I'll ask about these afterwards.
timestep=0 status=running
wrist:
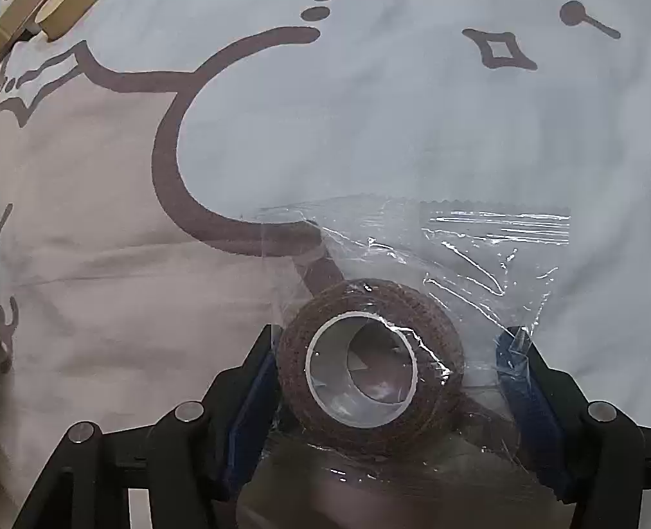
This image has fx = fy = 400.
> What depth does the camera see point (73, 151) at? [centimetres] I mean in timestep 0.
16.5 cm.
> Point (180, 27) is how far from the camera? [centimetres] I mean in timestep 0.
17.5 cm.
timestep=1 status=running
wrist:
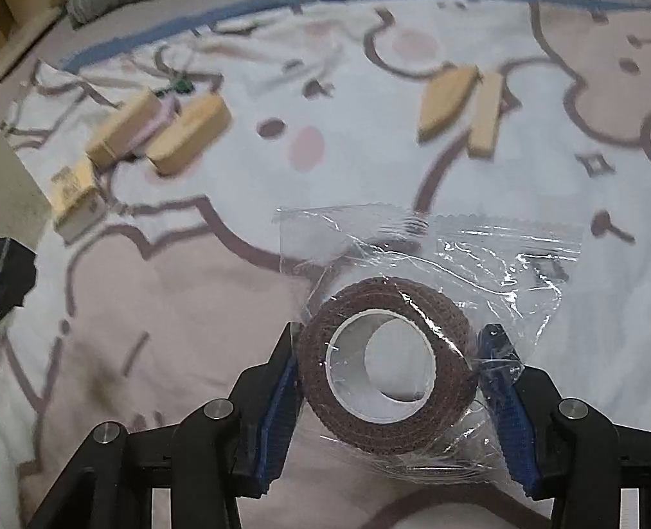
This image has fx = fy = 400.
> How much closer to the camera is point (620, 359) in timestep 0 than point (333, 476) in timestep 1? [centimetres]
8.3 cm.
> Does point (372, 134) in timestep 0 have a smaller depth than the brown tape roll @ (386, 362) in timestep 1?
Yes.
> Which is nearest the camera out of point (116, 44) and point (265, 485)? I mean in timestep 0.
Point (265, 485).
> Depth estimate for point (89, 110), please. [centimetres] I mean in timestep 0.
17.2 cm.
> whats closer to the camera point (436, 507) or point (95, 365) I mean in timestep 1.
Point (436, 507).
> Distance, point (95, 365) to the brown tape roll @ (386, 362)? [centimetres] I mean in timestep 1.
20.4 cm.
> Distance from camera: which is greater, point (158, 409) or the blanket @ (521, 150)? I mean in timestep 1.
The blanket @ (521, 150).
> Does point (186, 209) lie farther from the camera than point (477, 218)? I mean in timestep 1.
Yes.
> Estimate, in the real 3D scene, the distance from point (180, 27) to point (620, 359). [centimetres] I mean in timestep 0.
24.6 cm.
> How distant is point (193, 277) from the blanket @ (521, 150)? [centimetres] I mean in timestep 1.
25.4 cm.
